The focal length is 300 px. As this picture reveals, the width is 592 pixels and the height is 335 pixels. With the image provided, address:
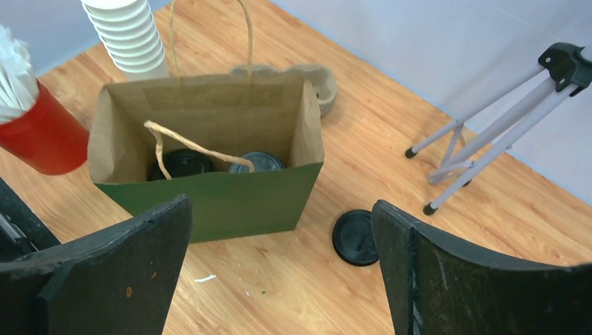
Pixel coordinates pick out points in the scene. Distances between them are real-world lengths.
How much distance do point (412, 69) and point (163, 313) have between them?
695mm

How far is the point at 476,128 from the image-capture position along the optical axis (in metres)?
0.662

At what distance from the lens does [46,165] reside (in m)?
0.499

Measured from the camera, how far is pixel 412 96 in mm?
697

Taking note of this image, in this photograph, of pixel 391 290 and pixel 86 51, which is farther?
pixel 86 51

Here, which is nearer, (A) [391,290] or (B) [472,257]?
(B) [472,257]

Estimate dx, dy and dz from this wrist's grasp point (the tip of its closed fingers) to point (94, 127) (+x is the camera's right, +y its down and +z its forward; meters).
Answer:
(-0.185, -0.055, 0.136)

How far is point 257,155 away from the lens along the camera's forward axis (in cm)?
41.7

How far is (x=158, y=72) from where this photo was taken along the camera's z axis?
0.544 meters

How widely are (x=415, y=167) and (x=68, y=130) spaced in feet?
2.094

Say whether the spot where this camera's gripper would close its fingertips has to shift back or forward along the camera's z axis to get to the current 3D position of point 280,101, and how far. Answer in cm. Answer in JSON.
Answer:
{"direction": "forward", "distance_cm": 21.7}

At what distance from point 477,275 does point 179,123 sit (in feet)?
1.209

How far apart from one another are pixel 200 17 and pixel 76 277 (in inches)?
31.77

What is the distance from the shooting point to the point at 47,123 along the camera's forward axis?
1.468 feet

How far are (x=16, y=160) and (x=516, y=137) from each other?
31.56 inches

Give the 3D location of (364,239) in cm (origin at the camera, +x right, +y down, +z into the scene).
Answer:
(12.0, 12.4, 50.5)

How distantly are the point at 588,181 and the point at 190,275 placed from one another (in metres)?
0.766

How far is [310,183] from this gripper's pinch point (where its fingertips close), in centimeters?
18.2

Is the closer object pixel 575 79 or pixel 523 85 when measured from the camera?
pixel 575 79

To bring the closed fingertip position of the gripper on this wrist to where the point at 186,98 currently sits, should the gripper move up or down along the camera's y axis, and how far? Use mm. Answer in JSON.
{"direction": "up", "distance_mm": 94}

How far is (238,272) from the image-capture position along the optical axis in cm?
48.7

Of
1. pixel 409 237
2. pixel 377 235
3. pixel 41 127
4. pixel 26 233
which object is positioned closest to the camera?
pixel 409 237

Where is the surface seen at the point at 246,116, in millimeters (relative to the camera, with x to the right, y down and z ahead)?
(-59, -63, 385)

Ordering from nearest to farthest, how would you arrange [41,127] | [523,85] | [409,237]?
[409,237]
[41,127]
[523,85]

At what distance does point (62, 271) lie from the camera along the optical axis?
6.6cm

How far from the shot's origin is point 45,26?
0.640 m

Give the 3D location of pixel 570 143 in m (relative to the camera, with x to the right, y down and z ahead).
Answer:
(0.522, -0.042, 0.559)
